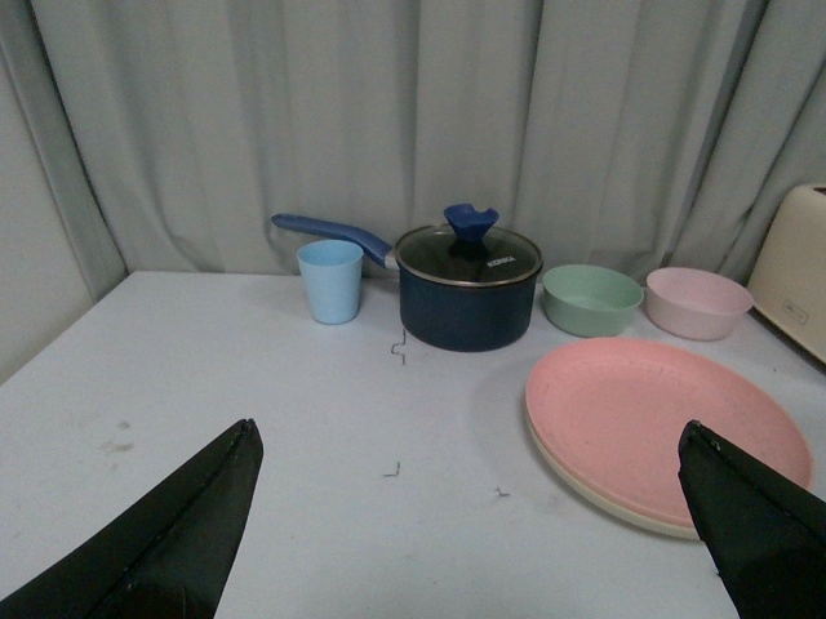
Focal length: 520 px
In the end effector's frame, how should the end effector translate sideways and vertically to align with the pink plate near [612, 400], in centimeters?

right by 18.3, down by 24.6

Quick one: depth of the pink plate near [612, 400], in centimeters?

49.2

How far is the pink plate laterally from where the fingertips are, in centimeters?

right by 18.3

